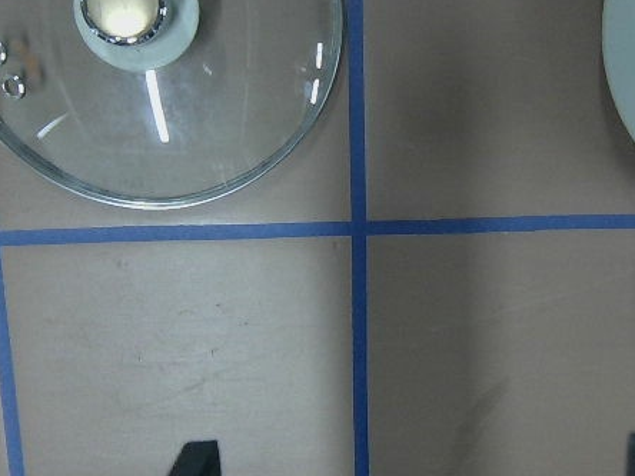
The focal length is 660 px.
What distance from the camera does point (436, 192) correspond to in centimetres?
43.6

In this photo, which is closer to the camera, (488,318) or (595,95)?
(595,95)

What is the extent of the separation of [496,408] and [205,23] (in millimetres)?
326

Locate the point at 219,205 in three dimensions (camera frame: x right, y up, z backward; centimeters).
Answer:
(-6.4, 2.2, -43.8)

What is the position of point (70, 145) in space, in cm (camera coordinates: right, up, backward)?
(-15.5, 5.9, -43.0)

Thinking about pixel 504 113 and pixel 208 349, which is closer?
pixel 504 113

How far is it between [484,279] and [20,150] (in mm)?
312

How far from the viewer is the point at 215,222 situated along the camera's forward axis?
0.441m

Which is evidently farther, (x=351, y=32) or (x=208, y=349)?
(x=208, y=349)

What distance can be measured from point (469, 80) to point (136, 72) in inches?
8.30

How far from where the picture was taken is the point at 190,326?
456mm

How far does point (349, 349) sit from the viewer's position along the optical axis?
1.506 ft

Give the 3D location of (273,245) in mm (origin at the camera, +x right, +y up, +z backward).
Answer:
(-29, -5, -444)

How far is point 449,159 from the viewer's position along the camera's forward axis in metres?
0.431

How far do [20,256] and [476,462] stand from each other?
343mm

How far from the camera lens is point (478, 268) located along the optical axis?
0.447 meters

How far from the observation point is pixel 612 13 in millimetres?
378

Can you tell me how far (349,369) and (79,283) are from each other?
189mm

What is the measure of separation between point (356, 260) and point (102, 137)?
181mm

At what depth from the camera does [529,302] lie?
17.78 inches

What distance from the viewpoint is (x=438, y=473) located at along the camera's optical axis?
0.479 meters
